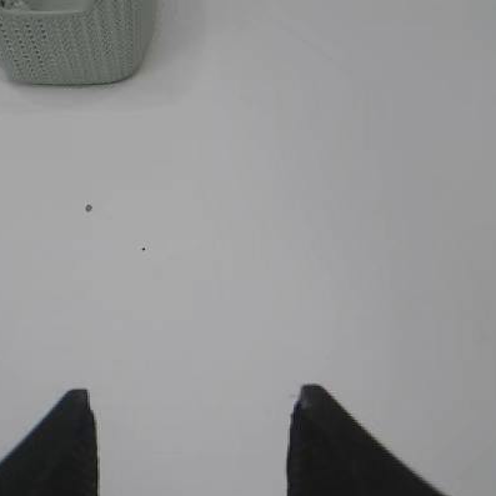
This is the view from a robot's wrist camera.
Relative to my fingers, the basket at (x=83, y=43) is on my left.
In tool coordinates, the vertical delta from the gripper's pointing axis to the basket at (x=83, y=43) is 3.9 cm up.
